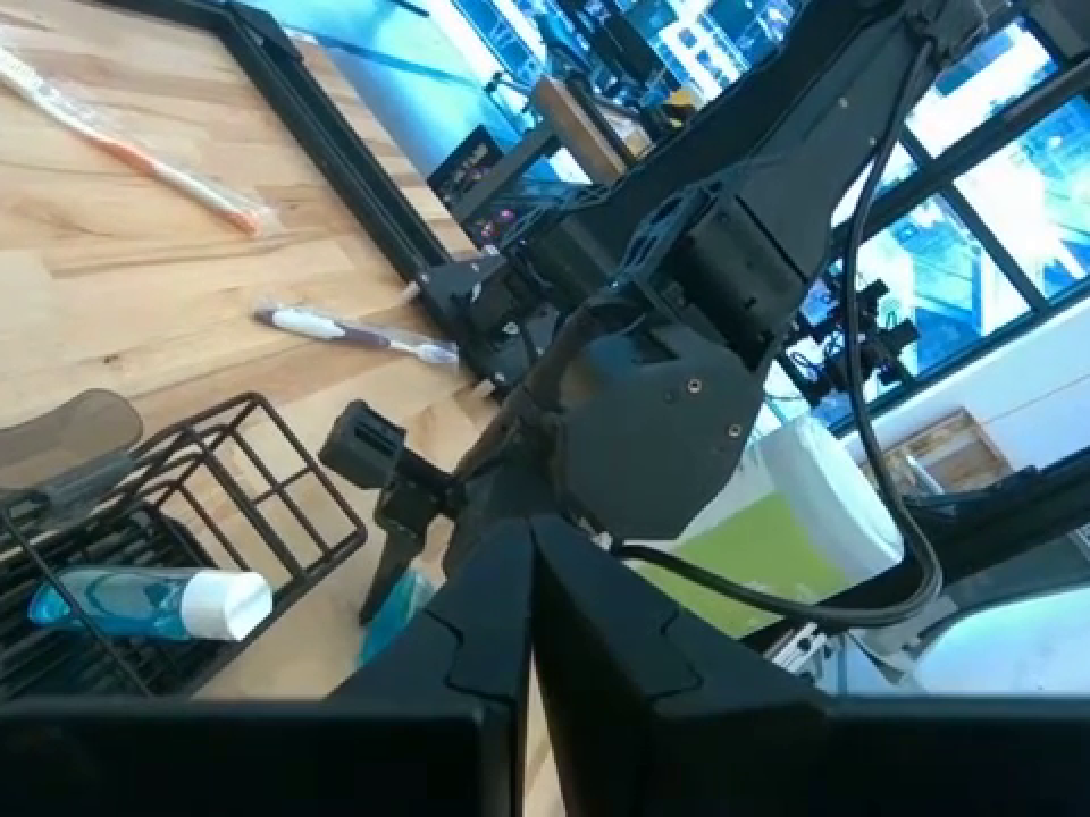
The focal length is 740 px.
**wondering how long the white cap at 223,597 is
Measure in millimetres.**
29 millimeters or so.

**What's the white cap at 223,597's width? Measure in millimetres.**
Around 21 millimeters across.

